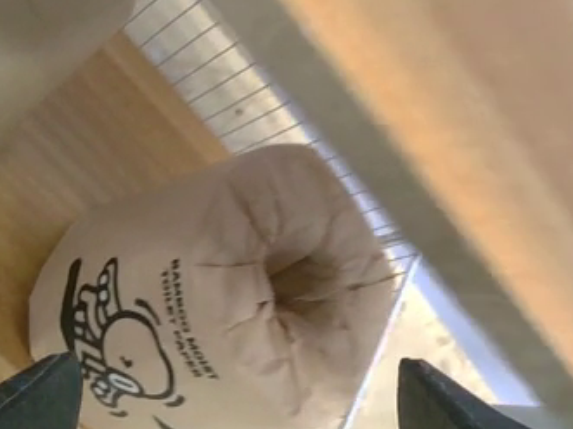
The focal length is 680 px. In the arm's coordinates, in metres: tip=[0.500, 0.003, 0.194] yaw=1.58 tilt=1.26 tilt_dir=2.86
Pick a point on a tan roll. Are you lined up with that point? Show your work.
Tan roll: pixel (218, 301)
Spot straight below the gripper: (236, 379)
Offset right in the image ~ 0.029 m (as if seen from straight overhead; perspective puts the point's pixel left of the landing spot)
Offset up in the image ~ 0.032 m
Image right, in the arm's axes = (cos(yaw), sin(yaw)) = (cos(1.58), sin(1.58)) = (-0.009, 1.000)
Image up, in the arm's axes = (-sin(yaw), cos(yaw)) = (-1.000, -0.009)
Move = offset right * image right + offset up * image up = 0.029 * (-0.009, 1.000) + 0.032 * (-1.000, -0.009) = (-0.032, 0.029) m
Target = tip + move = (0.500, 0.003) + (-0.032, 0.029) = (0.468, 0.032) m
Length of the move = sqrt((-0.032)**2 + 0.029**2) = 0.043 m
Lined up (within 0.02 m)? 0.043 >= 0.02, so no
